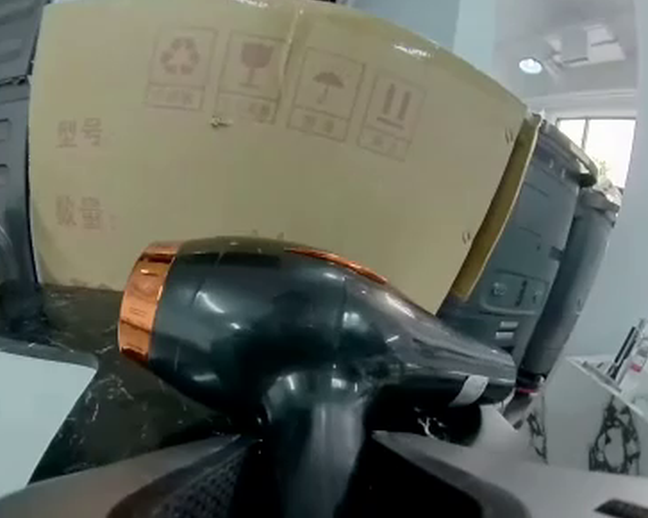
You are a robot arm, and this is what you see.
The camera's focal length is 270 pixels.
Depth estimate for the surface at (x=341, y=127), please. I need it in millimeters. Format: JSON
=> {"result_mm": 228}
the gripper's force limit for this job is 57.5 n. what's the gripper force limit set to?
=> the gripper force limit is set to 57.5 n.
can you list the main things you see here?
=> there's a hair dryer, a big box with printed symbols, some grey plastic bins or cases, a window and a ceiling light.
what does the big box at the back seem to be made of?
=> it looks like it's made of brown cardboard.
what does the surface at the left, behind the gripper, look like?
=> it's a dark, shiny surface with pale marble-like veins.
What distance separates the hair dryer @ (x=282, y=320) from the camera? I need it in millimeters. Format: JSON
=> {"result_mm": 92}
